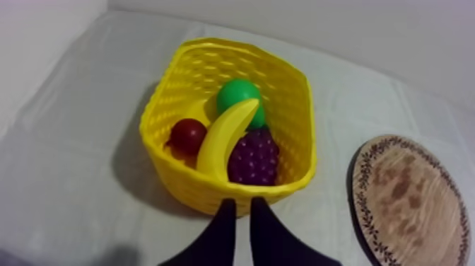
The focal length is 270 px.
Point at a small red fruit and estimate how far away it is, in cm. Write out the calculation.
Pixel: (188, 134)
Endpoints: (180, 150), (194, 119)
Size in pixels = √((194 − 180)² + (150 − 119)²) = 34 px
True size ≈ 4.5 cm
Distance = focal length × true size ÷ size in pixels = 270 × 4.5 ÷ 34 = 35.7 cm
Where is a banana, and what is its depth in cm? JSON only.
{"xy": [225, 138], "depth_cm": 33.1}
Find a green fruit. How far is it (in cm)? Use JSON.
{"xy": [237, 95], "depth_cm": 38.0}
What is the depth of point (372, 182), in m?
0.400
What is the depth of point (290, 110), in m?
0.381
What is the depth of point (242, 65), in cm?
40.8
